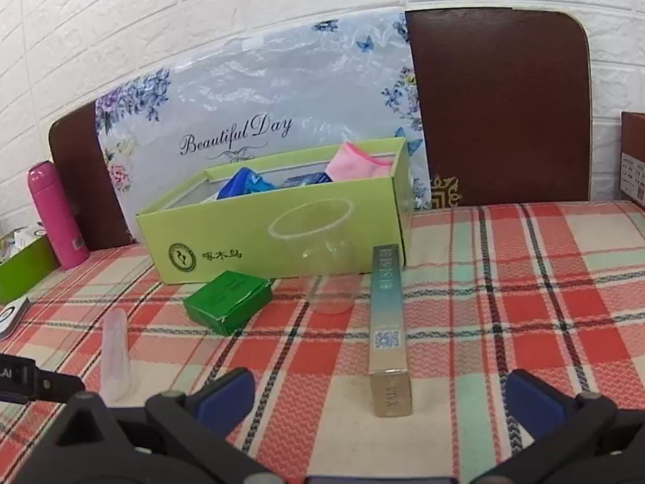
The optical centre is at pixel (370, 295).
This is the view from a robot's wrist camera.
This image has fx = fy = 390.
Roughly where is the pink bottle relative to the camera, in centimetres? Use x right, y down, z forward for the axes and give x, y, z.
[-53.9, -7.0, 53.3]
